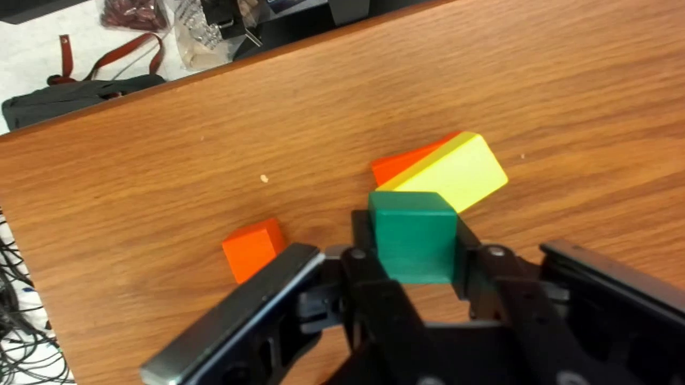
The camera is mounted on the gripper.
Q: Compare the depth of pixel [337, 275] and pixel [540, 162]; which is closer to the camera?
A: Pixel [337, 275].
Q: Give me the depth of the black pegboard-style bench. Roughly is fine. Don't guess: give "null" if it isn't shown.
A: null
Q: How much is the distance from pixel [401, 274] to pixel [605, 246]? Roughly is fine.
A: 19 cm.
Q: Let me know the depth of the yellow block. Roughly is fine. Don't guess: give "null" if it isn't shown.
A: 20 cm.
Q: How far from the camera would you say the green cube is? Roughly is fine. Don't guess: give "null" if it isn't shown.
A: 15 cm.
